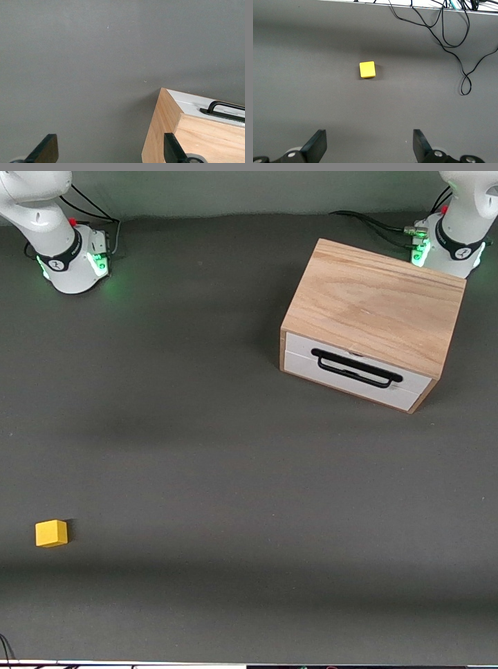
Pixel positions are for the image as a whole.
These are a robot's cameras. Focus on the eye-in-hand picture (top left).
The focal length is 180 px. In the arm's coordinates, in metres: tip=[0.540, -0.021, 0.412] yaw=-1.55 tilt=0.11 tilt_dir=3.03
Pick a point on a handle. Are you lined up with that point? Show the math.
Handle: pixel (238, 106)
Spot straight below the gripper: (121, 70)
Offset right in the image ≈ 0.285 m
Offset up in the image ≈ -0.069 m
Image right, in the arm's axes = (cos(yaw), sin(yaw)) = (cos(-1.55), sin(-1.55)) = (0.021, -1.000)
Image up, in the arm's axes = (-sin(yaw), cos(yaw)) = (1.000, 0.021)
Move = offset right × image right + offset up × image up = 0.285 × (0.021, -1.000) + (-0.069) × (1.000, 0.021) = (-0.063, -0.286) m
Target = tip + move = (0.540, -0.021) + (-0.063, -0.286) = (0.477, -0.307) m
Length of the move = √((-0.063)² + (-0.286)²) = 0.293 m
Lined up (within 0.02 m)? 0.293 ≥ 0.02, so no
